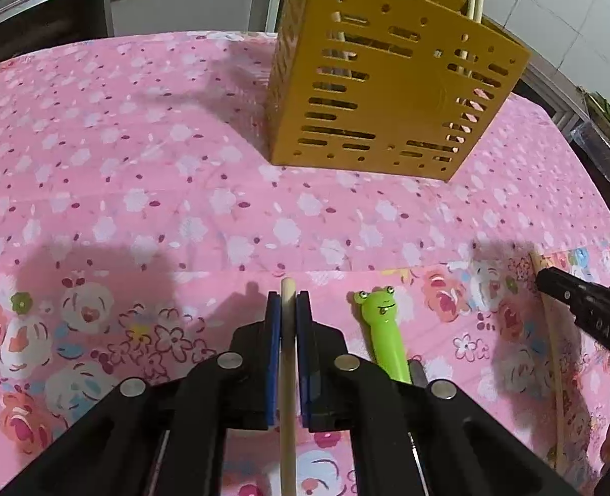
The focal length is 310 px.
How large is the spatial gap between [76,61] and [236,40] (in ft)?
0.59

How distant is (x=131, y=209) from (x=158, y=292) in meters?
0.05

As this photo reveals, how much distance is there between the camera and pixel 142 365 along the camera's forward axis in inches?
4.89

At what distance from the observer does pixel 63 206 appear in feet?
0.48

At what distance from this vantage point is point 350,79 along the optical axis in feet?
0.49

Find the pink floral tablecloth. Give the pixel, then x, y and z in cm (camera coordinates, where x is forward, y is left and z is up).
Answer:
[96,186], at (15.8, 12.8, 3.6)

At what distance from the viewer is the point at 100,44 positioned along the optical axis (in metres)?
0.23

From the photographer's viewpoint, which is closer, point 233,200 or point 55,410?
point 55,410

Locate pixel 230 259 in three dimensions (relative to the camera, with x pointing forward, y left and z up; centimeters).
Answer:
(16.1, 3.9, -0.6)

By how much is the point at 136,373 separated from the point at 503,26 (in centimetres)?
174.4

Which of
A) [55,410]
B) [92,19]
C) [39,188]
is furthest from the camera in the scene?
[92,19]

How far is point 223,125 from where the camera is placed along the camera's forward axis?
8.13 inches

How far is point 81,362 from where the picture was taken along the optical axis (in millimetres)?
114

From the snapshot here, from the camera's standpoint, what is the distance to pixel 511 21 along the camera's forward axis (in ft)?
3.06

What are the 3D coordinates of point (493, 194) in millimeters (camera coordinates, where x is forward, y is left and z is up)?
(246, -174, 46)

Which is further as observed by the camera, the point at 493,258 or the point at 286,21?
the point at 493,258

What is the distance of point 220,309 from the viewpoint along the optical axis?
147 millimetres

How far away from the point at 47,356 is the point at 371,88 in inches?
8.87
